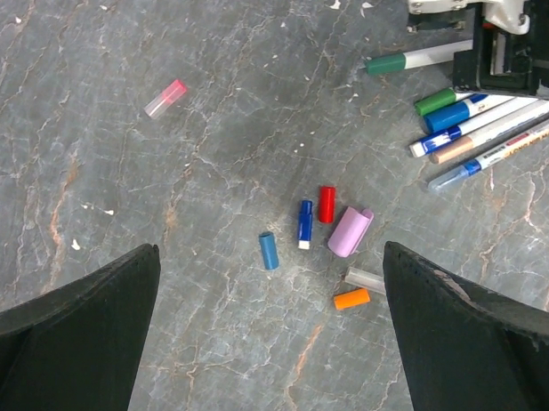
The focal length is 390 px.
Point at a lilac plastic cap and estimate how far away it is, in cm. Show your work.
Location: (351, 229)
Opposite edges: (336, 254), (360, 212)
Apparent size = √((360 - 336)² + (254 - 212)²) = 48 px
True size ≈ 4.1 cm
Depth = focal length · true size / apparent size = 390 · 4.1 / 48 = 33.3 cm
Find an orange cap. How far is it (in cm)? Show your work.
Location: (353, 298)
Opposite edges: (334, 304), (368, 294)
Apparent size = √((368 - 334)² + (304 - 294)²) = 35 px
True size ≈ 3.1 cm
Depth = focal length · true size / apparent size = 390 · 3.1 / 35 = 34.5 cm
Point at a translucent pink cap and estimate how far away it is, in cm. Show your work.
Location: (175, 90)
Opposite edges: (148, 114), (182, 84)
Apparent size = √((182 - 148)² + (114 - 84)²) = 45 px
True size ≈ 3.9 cm
Depth = focal length · true size / apparent size = 390 · 3.9 / 45 = 33.8 cm
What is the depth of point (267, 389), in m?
0.36
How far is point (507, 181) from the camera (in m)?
0.32
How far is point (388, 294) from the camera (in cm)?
14.2
